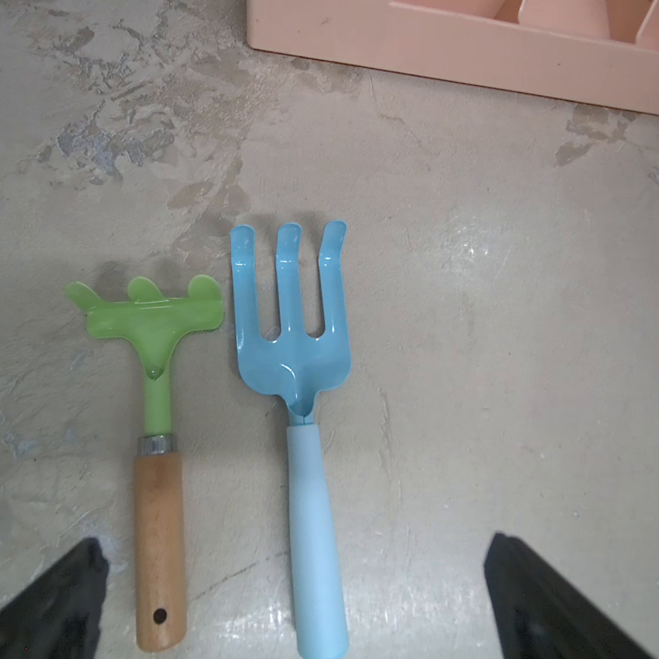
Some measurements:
Putting the green rake at (157, 459) and the blue rake at (306, 422) in a lunchbox without changing their sideways order in the image, on which side does the green rake at (157, 459) end up: left or right? left
Pushed sideways the short way to the frame's border, which border does the green rake at (157, 459) hit, right or left? left
